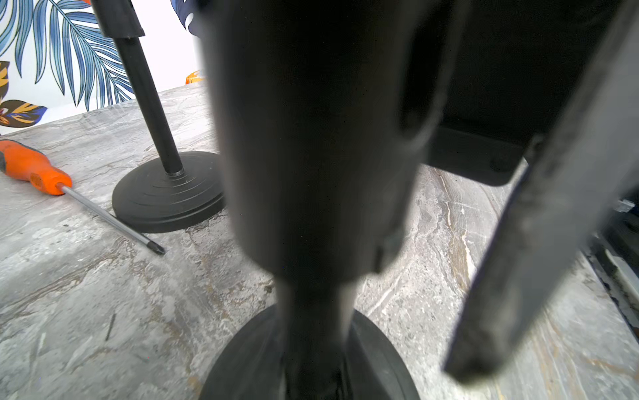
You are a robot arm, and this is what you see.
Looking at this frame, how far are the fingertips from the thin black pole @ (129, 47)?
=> 206 mm
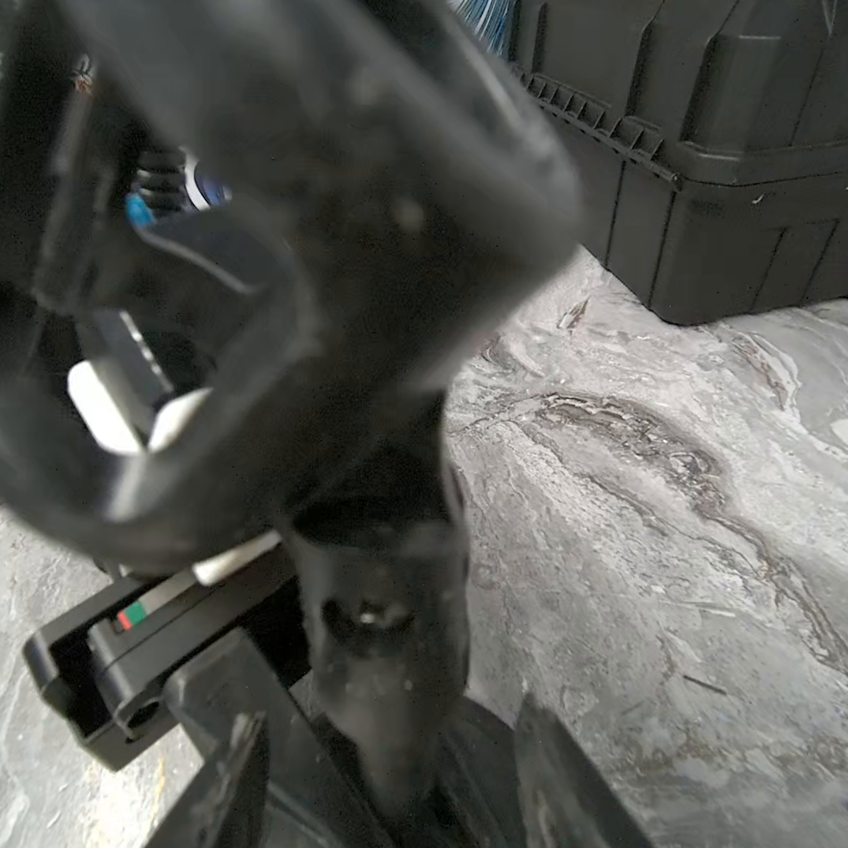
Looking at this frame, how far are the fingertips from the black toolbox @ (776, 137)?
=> 380 mm
